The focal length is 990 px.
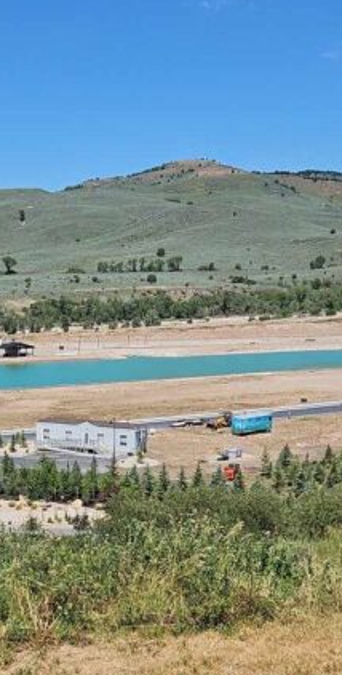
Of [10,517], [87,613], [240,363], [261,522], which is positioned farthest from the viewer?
[240,363]

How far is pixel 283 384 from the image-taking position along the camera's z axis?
58547mm

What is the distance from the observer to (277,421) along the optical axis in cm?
4628

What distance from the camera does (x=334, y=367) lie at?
6745cm

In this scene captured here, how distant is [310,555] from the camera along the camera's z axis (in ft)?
36.4

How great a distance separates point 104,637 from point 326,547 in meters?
5.41

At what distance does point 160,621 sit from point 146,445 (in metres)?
30.9

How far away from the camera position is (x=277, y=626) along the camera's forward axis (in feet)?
27.3

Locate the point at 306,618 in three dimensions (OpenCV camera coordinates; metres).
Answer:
(1.19, 2.45, 8.50)

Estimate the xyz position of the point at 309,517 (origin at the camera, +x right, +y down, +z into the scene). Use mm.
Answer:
(2708, 3531, 19292)

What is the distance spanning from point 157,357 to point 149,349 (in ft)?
12.7

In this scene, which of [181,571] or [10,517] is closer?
[181,571]

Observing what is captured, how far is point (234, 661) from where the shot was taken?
289 inches

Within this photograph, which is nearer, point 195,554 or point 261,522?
point 195,554

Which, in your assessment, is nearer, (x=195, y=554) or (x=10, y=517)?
(x=195, y=554)

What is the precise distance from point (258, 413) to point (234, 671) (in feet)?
132

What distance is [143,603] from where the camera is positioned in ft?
28.5

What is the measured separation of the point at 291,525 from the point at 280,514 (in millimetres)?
897

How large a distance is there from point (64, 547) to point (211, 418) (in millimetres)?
36255

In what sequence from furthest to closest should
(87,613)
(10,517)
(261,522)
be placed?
(10,517) → (261,522) → (87,613)

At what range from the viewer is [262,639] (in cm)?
796

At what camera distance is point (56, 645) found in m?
7.93

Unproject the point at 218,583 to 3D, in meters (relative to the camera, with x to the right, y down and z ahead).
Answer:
(0.44, 2.26, 8.93)
